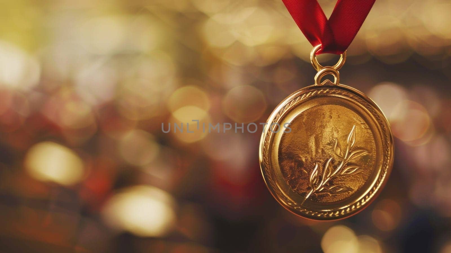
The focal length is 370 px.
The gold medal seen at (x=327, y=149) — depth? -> Its depth is about 6.8 inches.
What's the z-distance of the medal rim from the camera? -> 7.0 inches from the camera.
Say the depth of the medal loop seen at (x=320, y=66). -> 7.2 inches from the camera.
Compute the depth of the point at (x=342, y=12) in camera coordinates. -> That's 6.7 inches.
